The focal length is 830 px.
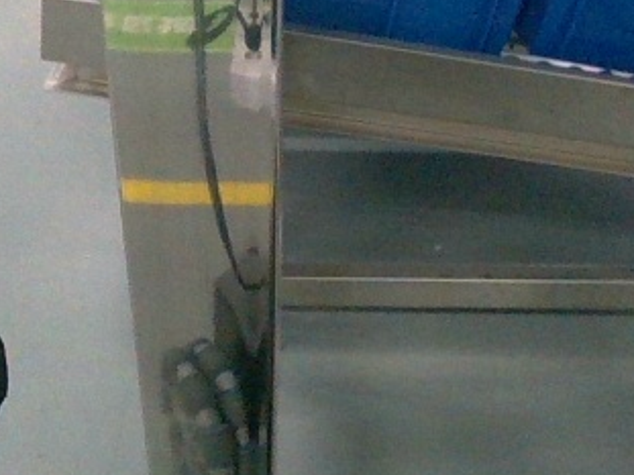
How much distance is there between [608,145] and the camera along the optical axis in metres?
0.893

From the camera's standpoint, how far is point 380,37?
82.2cm

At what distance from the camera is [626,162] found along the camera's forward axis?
907mm

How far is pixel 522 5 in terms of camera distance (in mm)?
896

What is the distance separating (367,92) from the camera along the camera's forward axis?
0.844 meters

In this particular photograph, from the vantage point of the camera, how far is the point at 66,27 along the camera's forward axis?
783 millimetres

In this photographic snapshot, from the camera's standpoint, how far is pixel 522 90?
0.848m

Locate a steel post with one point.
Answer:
(196, 190)

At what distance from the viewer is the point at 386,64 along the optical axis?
82.4cm
